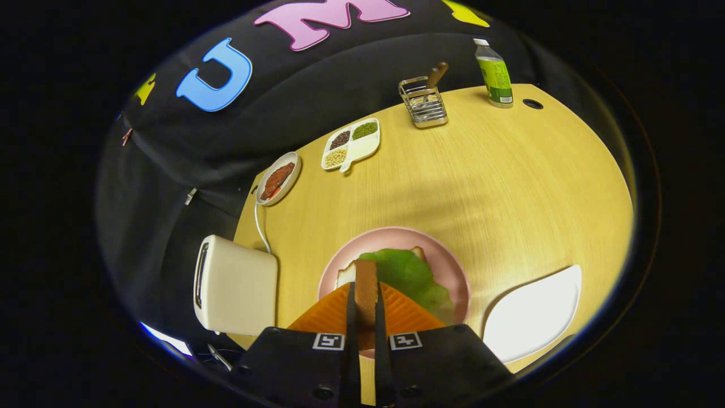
<question>What's the spatial distance between the pink plate located at (x=453, y=266) and the wooden table located at (x=510, y=186)?
1. 9.3 centimeters
2. 15.4 centimeters</question>
<answer>2</answer>
<question>What's the spatial distance between the cream toaster located at (x=235, y=286) and pixel (x=353, y=178)?
1. 32.7 centimeters
2. 16.6 centimeters
3. 8.4 centimeters
4. 64.3 centimeters</question>
<answer>1</answer>
<question>What's the spatial distance between pixel (x=424, y=197) and pixel (x=303, y=141)?
1. 189.2 centimeters
2. 100.8 centimeters
3. 53.7 centimeters
4. 28.6 centimeters</question>
<answer>3</answer>
<question>What's the spatial distance between pixel (x=325, y=105) and pixel (x=350, y=212)?
1. 20.7 centimeters
2. 41.8 centimeters
3. 169.3 centimeters
4. 84.1 centimeters</question>
<answer>2</answer>
<question>What's the spatial distance between pixel (x=286, y=196) and pixel (x=301, y=88)?
1. 15.9 centimeters
2. 58.0 centimeters
3. 37.7 centimeters
4. 24.5 centimeters</question>
<answer>3</answer>
<question>depth from camera for the pink plate located at (x=453, y=266)
1. 29.4 centimeters
2. 18.5 centimeters
3. 7.3 centimeters
4. 11.6 centimeters</question>
<answer>2</answer>
<question>How far into the scene is pixel (x=325, y=105), counting from the camera?
1. 76.5 centimeters
2. 47.5 centimeters
3. 123.2 centimeters</question>
<answer>2</answer>
<question>How far is the wooden table located at (x=510, y=186) from me, looking through this camera?
1. 33.6 centimeters
2. 20.4 centimeters</question>
<answer>2</answer>
